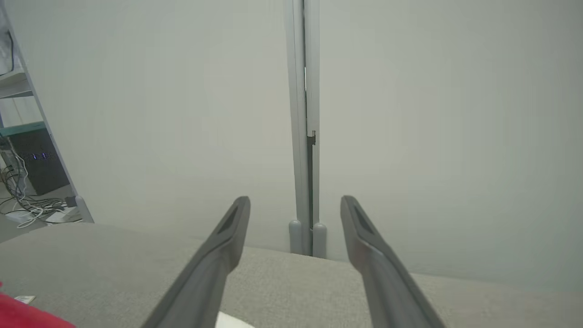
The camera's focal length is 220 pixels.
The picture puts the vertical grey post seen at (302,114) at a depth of 55.2 centimeters.
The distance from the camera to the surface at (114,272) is 31.7 centimeters.
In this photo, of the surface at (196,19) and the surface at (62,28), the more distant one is the surface at (62,28).
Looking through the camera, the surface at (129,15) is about 57.7 centimeters away.
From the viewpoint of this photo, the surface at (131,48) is 61.2 centimeters away.
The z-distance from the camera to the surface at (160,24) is 56.3 centimeters.
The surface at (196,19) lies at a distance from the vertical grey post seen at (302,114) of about 34.0 centimeters.
